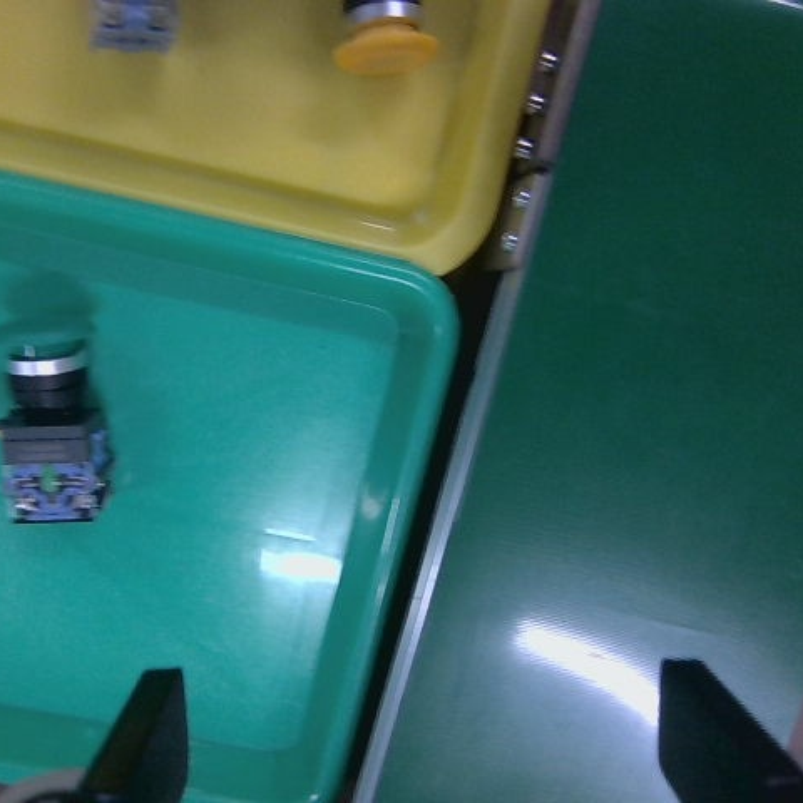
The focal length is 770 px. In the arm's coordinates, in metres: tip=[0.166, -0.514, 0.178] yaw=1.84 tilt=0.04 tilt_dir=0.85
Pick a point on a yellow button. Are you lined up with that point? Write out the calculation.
Yellow button: at (387, 49)
Where the gripper would land: (381, 494)
Gap right in the picture ≈ 0.004 m
Gap up in the picture ≈ 0.171 m
Picture right, in the arm's axes = (cos(yaw), sin(yaw)) = (cos(1.84), sin(1.84)) = (-0.266, 0.964)
Picture up, in the arm's axes = (-sin(yaw), cos(yaw)) = (-0.964, -0.266)
Move = gap right * picture right + gap up * picture up = 0.004 * (-0.266, 0.964) + 0.171 * (-0.964, -0.266) = (-0.166, -0.042) m
Goal = tip + move = (0.166, -0.514) + (-0.166, -0.042) = (0.000, -0.556) m
Distance to move = sqrt((-0.166)^2 + (-0.042)^2) = 0.171 m
Lined up (within 0.02 m)? 0.171 >= 0.02, so no
